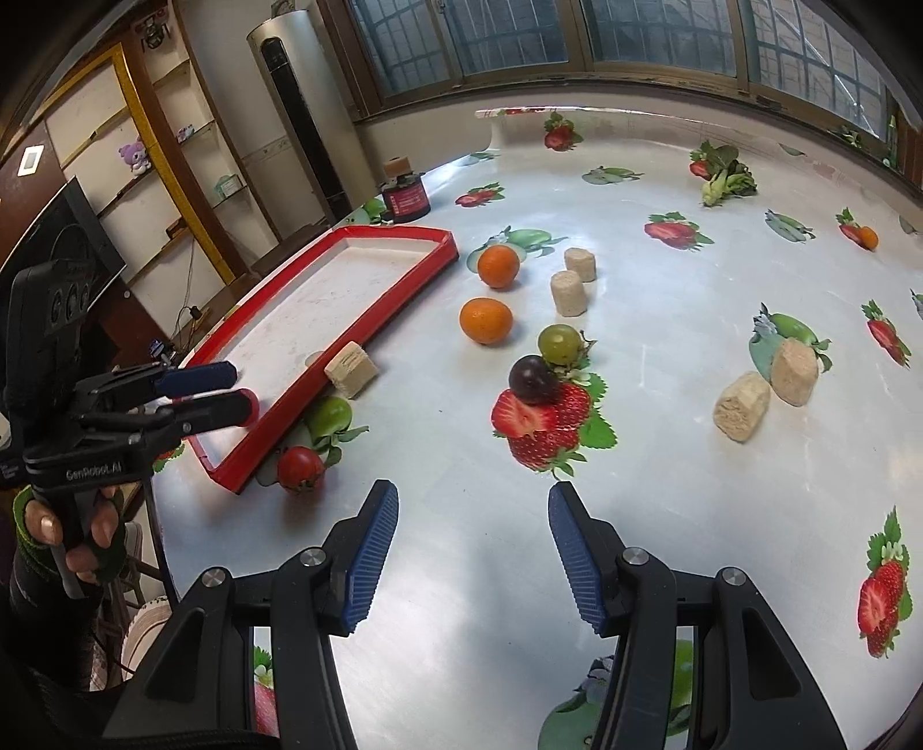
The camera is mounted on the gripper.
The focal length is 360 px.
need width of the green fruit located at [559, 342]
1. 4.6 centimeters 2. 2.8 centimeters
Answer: 2
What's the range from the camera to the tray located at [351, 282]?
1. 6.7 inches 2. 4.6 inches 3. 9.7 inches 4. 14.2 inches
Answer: 4
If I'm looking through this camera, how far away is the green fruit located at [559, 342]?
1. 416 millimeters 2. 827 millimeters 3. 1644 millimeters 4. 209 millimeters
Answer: 4
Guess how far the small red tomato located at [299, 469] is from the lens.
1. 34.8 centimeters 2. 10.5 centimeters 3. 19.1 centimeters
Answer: 3
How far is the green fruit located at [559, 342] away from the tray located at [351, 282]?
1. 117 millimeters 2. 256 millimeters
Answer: 2
